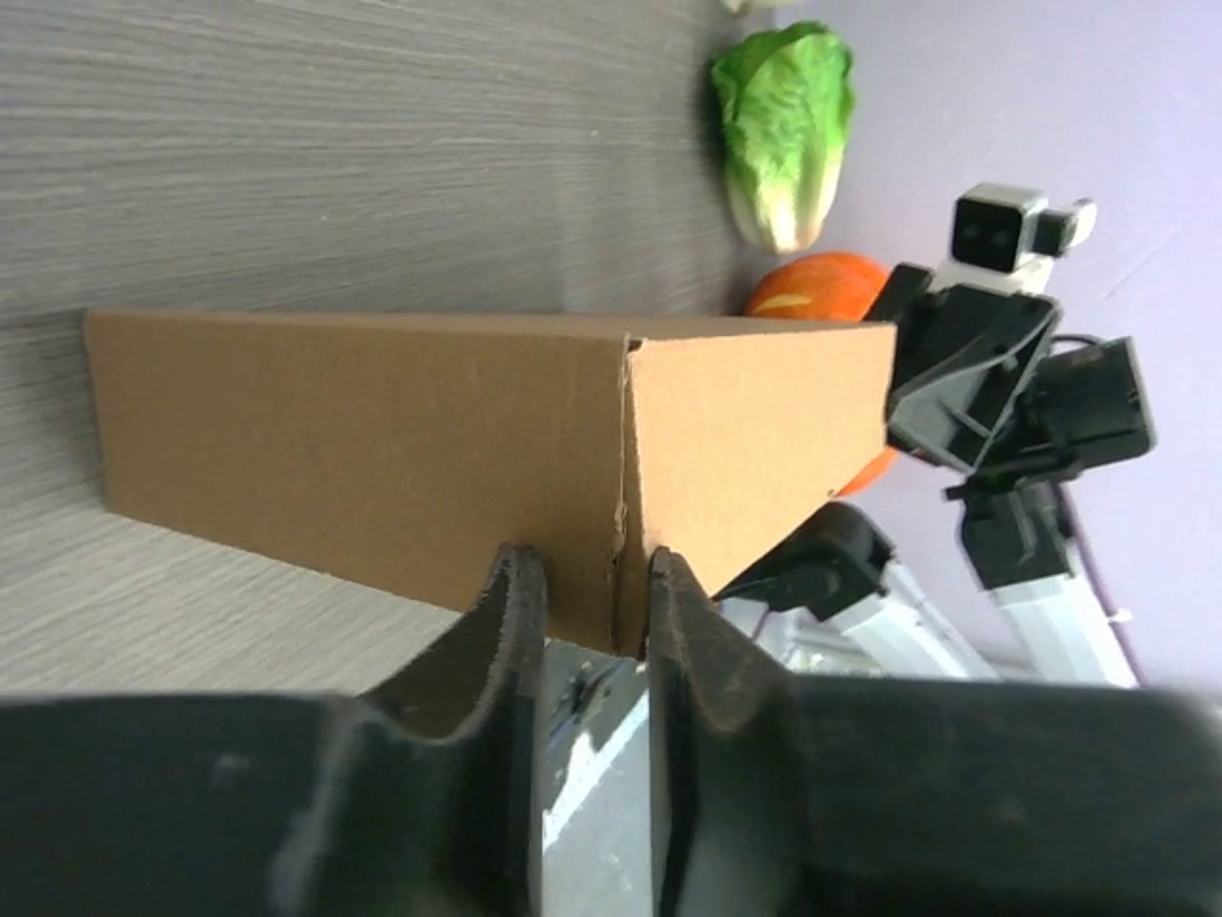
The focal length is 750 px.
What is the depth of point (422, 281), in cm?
33.2
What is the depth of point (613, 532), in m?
0.134
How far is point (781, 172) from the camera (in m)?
0.597
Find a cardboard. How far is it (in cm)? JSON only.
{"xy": [371, 449], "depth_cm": 16.2}
